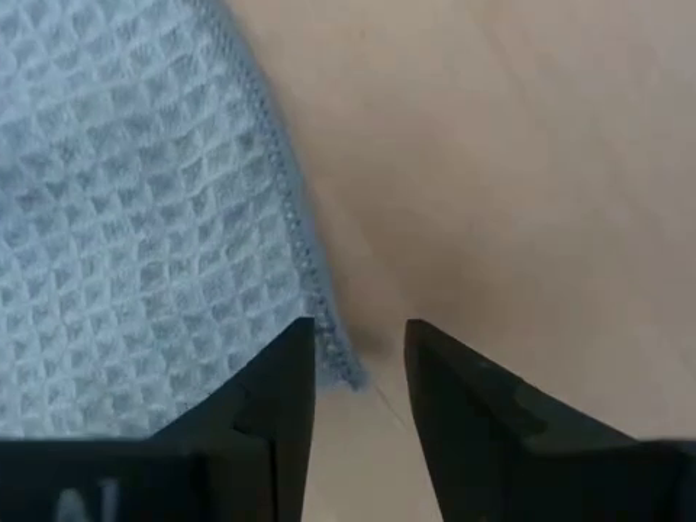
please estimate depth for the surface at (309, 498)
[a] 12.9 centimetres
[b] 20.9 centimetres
a
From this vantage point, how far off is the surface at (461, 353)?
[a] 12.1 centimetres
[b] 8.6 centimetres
b
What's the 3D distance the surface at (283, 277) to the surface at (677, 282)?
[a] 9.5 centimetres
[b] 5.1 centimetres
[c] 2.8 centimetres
a
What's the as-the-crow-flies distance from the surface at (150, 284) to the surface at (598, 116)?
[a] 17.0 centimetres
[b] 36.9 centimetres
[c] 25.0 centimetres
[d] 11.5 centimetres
d
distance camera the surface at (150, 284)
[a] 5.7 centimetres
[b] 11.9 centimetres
b
